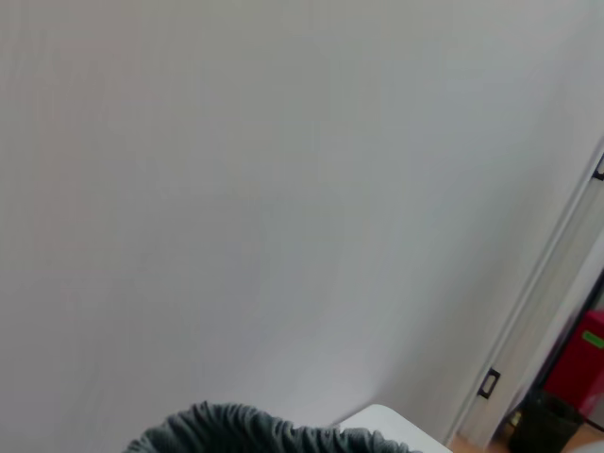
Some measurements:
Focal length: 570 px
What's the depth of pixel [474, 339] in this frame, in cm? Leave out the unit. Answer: 112.5
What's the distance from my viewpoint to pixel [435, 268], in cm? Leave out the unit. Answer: 77.0
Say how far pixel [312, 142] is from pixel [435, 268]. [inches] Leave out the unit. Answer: 15.7
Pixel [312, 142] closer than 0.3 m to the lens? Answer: nope
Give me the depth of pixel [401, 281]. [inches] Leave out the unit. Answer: 27.4
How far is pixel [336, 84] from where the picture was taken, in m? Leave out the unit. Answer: 0.422
